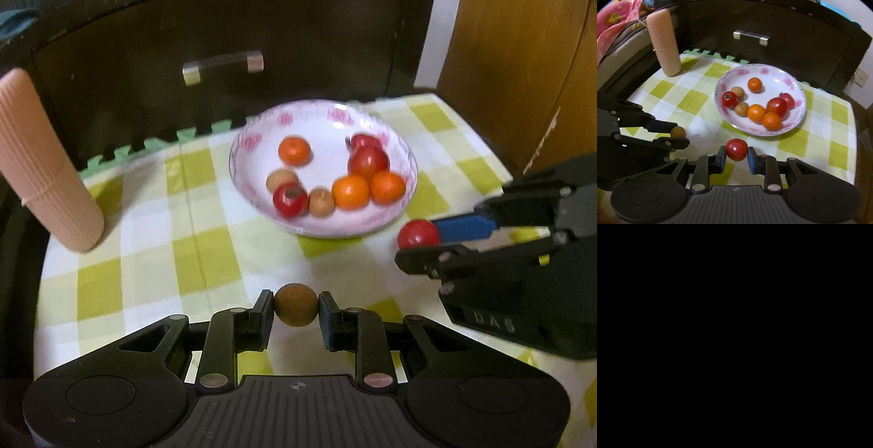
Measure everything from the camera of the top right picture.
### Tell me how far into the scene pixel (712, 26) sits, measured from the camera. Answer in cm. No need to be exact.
Looks like 30 cm.

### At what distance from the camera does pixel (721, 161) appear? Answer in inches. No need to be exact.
Estimated at 4 in.

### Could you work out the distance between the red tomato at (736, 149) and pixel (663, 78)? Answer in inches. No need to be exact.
Somewhere around 12 in.

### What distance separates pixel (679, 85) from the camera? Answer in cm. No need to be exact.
Roughly 30 cm.

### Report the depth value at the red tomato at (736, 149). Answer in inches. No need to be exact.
6 in.

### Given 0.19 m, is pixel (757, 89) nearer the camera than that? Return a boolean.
False

